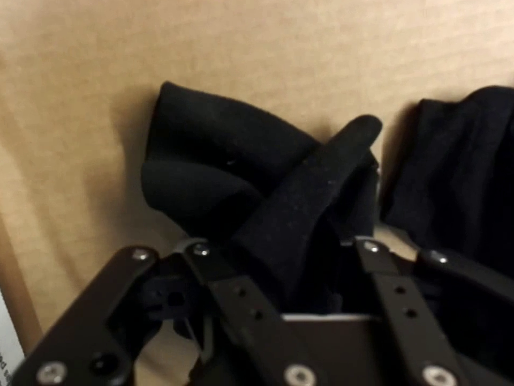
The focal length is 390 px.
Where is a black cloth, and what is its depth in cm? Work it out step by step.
Location: (216, 137)
Opposite edges: (141, 182), (374, 221)
Size in the image = √((374 - 141)² + (221 - 182)²) = 236 px
Actual size ≈ 9.4 cm
Depth = focal length · actual size / size in the image = 390 · 9.4 / 236 = 15.5 cm
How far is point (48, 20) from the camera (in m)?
0.151
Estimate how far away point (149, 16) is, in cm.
15.3
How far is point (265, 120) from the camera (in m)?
0.151
